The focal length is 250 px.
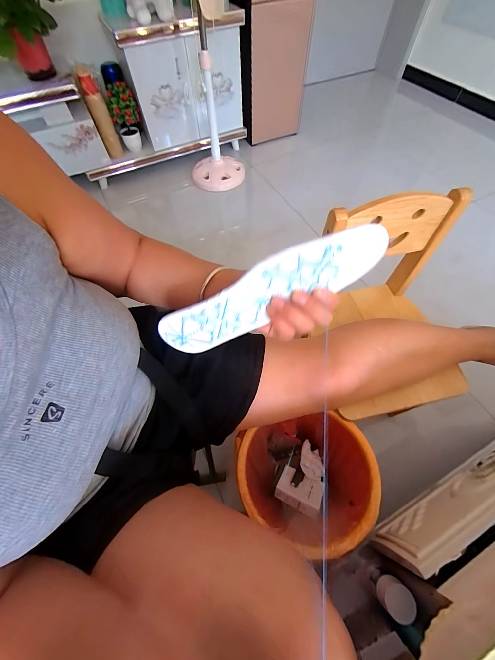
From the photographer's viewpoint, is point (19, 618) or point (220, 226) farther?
point (220, 226)

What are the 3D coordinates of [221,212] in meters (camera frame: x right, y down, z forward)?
(-0.149, -0.679, 1.478)

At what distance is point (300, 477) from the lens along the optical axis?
23.19 inches

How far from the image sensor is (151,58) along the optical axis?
112.4 cm

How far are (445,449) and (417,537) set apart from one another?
63.3 cm

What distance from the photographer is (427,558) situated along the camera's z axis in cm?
37.6

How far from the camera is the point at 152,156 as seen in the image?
132.3cm

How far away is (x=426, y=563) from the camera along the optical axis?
37.1cm

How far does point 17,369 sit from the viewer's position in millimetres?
204

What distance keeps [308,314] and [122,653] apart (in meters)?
0.309

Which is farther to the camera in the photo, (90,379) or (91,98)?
(91,98)

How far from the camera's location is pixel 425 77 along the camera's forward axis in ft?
6.030

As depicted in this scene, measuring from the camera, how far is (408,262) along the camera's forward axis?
0.577 metres

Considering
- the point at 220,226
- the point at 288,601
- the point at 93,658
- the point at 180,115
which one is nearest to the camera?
the point at 93,658

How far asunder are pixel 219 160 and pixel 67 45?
0.724 metres

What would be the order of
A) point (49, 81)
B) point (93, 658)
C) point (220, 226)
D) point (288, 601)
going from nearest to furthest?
point (93, 658)
point (288, 601)
point (49, 81)
point (220, 226)

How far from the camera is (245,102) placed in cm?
127.9

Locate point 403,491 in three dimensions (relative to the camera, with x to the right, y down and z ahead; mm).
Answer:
(550, 568, 898)

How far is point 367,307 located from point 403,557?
464 mm

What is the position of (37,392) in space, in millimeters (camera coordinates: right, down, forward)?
(-180, 53, 218)

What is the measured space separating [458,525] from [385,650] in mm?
202

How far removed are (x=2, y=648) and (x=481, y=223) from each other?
1.714m

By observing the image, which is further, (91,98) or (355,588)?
(91,98)
